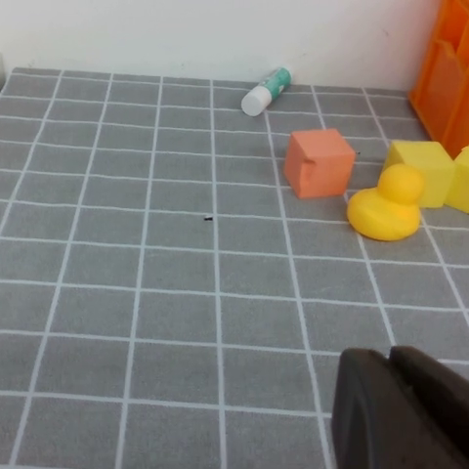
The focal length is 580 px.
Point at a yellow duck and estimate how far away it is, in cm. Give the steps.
Position in the image: (383, 212)
Edges: (379, 240), (390, 166)
Span in the image = √((390 - 379)² + (240 - 166)²) = 75 px
True span ≈ 5.0 cm
Depth = focal length × true span / span in the image = 580 × 5.0 / 75 = 38.7 cm
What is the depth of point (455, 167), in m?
0.412
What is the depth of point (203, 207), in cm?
42.8
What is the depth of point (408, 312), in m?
0.351
